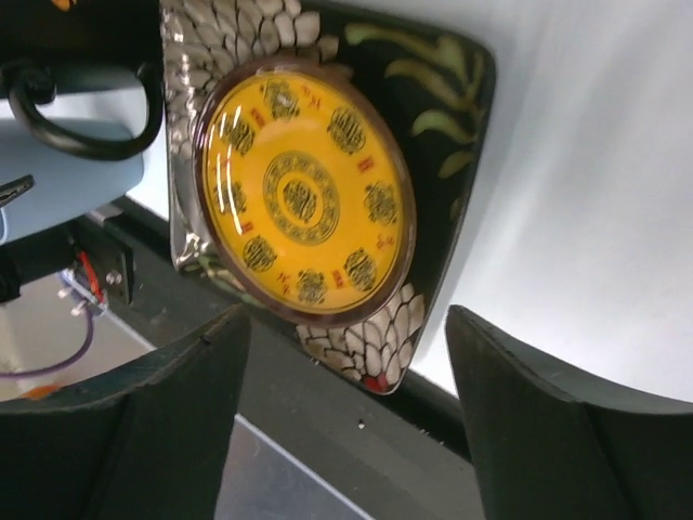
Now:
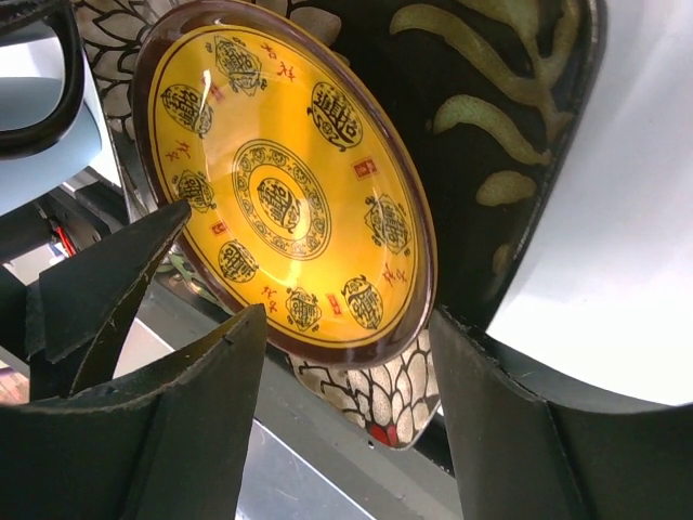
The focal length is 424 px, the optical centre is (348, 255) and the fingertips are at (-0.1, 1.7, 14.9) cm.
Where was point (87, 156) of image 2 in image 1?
[128, 185]
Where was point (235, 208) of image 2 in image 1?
[262, 209]
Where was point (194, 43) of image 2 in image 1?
[250, 88]
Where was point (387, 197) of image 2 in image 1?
[381, 183]
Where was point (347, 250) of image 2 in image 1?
[349, 230]
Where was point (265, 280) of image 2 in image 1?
[281, 267]
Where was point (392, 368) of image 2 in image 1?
[381, 323]
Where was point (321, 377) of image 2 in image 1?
[323, 345]
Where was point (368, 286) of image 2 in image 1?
[365, 256]
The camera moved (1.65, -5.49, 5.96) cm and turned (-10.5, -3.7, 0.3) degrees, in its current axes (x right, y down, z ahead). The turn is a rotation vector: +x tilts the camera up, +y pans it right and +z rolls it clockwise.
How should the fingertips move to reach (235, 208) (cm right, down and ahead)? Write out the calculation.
Match in image 1: (262, 209)
Lens distortion: small
Corrected for the turn = (262, 209) rotated by (10.5, 3.7, -0.3) degrees = (287, 129)
Shift in y = 129 - 208 = -79 px
Pixels from centre = 129 - 255 = -126 px
Depth = (focal length * move down - pixels from centre * move ahead) / shift = (424 * (-5.49) - (-126) * 5.96) / (-79) = (-2327.76 - (-750.96)) / (-79) = -1576.8 / (-79) = 20.0 cm
Right of the camera = (x - centre x) * depth / focal length = (235 - 348) * 20.0 / 424 = -5.3 cm
Down from the camera = (y - centre y) * depth / focal length = (208 - 255) * 20.0 / 424 = -2.2 cm
Offset = (right, down, depth) - fingertips = (-5.3, -2.2, 20.0) - (-0.1, 1.7, 14.9) = (-5.2, -3.9, 5.1) cm
Between the fingers? no
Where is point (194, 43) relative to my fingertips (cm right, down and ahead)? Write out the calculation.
Match in image 1: (250, 88)
Lens distortion: small
Corrected for the turn = (250, 88) rotated by (10.5, 3.7, -0.3) degrees = (269, -6)
Shift in x = 269 - 194 = 75 px
Pixels from centre = 269 - 348 = -79 px
Depth = (focal length * move right - pixels from centre * move ahead) / shift = (424 * 1.65 - (-79) * 5.96) / 75 = (699.6 - (-470.84)) / 75 = 1170.44 / 75 = 15.6 cm
Right of the camera = (x - centre x) * depth / focal length = (194 - 348) * 15.6 / 424 = -5.7 cm
Down from the camera = (y - centre y) * depth / focal length = (43 - 255) * 15.6 / 424 = -7.8 cm
Offset = (right, down, depth) - fingertips = (-5.7, -7.8, 15.6) - (-0.1, 1.7, 14.9) = (-5.6, -9.5, 0.7) cm
Between the fingers? no
